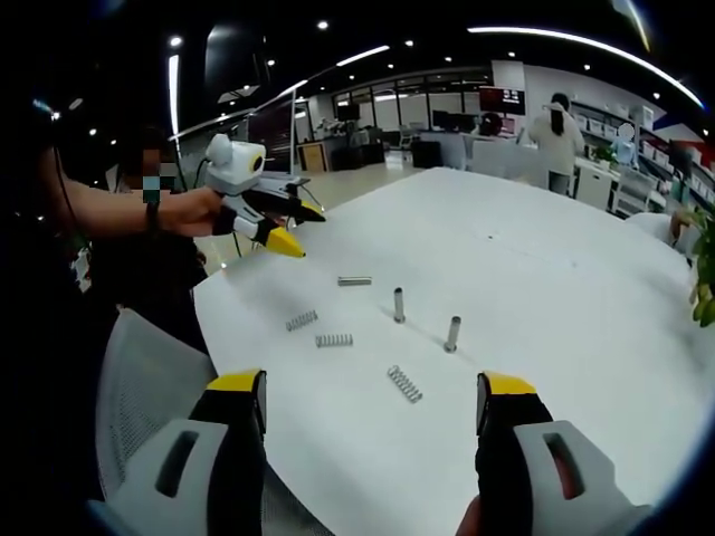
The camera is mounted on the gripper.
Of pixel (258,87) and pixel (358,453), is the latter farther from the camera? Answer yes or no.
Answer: no
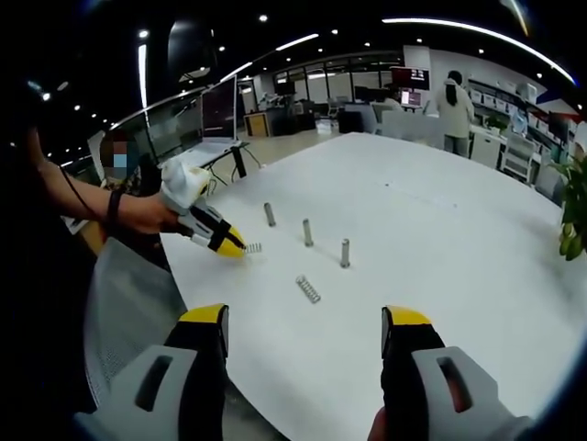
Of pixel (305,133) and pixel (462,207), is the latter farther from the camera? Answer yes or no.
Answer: no
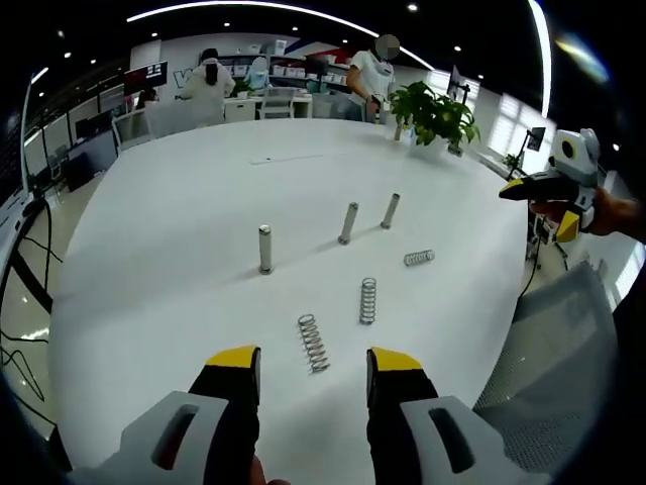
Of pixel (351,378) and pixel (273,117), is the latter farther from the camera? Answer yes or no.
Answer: yes
